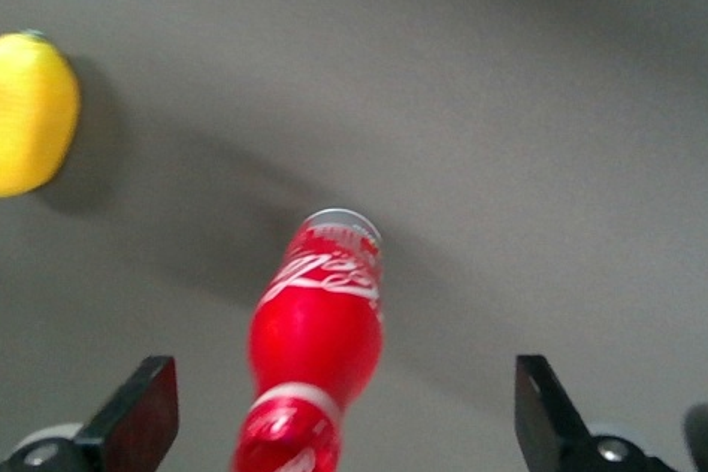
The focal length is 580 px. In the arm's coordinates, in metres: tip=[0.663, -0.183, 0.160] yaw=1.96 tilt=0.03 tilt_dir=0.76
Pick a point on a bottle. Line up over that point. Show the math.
Bottle: pixel (315, 354)
Going straight down, the gripper lands at: (346, 306)
Error right in the image ≈ -0.008 m
Error up in the image ≈ -0.006 m
Image right, in the arm's axes = (cos(yaw), sin(yaw)) = (cos(1.96), sin(1.96)) = (-0.379, 0.925)
Image up, in the arm's axes = (-sin(yaw), cos(yaw)) = (-0.925, -0.379)
Move = error right × image right + error up × image up = -0.008 × (-0.379, 0.925) + (-0.006) × (-0.925, -0.379) = (0.009, -0.005) m
Goal = tip + move = (0.663, -0.183) + (0.009, -0.005) = (0.672, -0.188) m
Length of the move = √(0.009² + (-0.005)²) = 0.010 m
Already lined up (within 0.02 m)? 0.010 < 0.02, so yes
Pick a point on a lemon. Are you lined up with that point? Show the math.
Lemon: pixel (5, 112)
Going straight down, the gripper lands at: (346, 306)
Error right in the image ≈ -0.155 m
Error up in the image ≈ 0.064 m
Image right, in the arm's axes = (cos(yaw), sin(yaw)) = (cos(1.96), sin(1.96)) = (-0.379, 0.925)
Image up, in the arm's axes = (-sin(yaw), cos(yaw)) = (-0.925, -0.379)
Move = error right × image right + error up × image up = -0.155 × (-0.379, 0.925) + 0.064 × (-0.925, -0.379) = (0.000, -0.168) m
Goal = tip + move = (0.663, -0.183) + (0.000, -0.168) = (0.663, -0.351) m
Length of the move = √(0.000² + (-0.168)²) = 0.168 m
Lined up (within 0.02 m)? 0.168 ≥ 0.02, so no
